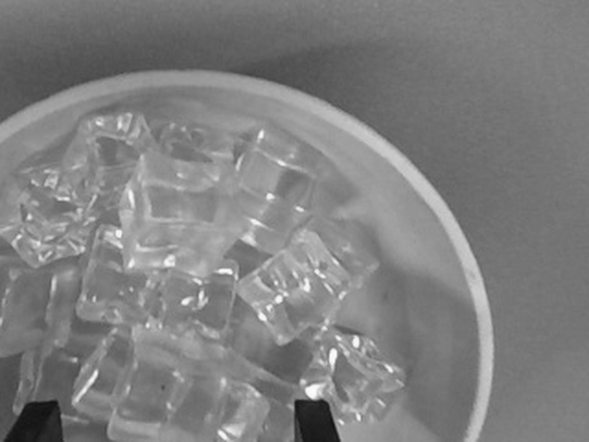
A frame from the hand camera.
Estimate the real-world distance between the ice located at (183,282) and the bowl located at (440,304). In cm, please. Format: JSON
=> {"estimate_cm": 6.3}
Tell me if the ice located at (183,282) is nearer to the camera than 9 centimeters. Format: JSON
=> {"estimate": false}
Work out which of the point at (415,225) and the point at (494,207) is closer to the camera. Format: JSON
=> {"estimate": "point at (415,225)"}
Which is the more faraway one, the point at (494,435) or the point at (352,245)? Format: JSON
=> {"estimate": "point at (494,435)"}
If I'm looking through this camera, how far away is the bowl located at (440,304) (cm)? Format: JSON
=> {"estimate_cm": 17.3}
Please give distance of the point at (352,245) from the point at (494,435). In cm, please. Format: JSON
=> {"estimate_cm": 9.0}
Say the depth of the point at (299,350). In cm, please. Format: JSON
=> {"estimate_cm": 19.3}
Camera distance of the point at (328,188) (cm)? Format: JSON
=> {"estimate_cm": 18.1}
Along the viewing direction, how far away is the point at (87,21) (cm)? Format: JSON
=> {"estimate_cm": 18.4}
